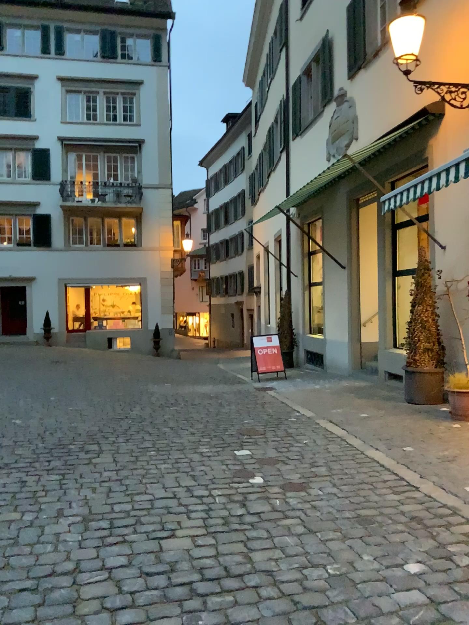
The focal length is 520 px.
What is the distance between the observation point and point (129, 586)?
249cm

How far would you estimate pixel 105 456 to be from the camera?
4621mm

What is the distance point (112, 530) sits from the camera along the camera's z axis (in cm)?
311

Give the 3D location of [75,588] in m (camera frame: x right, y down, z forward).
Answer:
(-0.75, 1.35, 2.46)

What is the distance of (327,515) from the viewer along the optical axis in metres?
3.36

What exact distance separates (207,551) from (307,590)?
0.63 m

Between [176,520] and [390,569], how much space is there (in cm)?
132

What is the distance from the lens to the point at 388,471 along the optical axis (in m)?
4.23

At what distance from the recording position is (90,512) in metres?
3.37

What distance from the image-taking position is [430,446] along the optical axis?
4840 millimetres

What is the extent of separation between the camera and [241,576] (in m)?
2.60

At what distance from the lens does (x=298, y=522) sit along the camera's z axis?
324 centimetres

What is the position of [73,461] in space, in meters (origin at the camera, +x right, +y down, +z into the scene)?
(-1.38, 1.35, 4.47)

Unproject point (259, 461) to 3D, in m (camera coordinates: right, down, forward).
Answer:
(0.22, 1.38, 4.57)
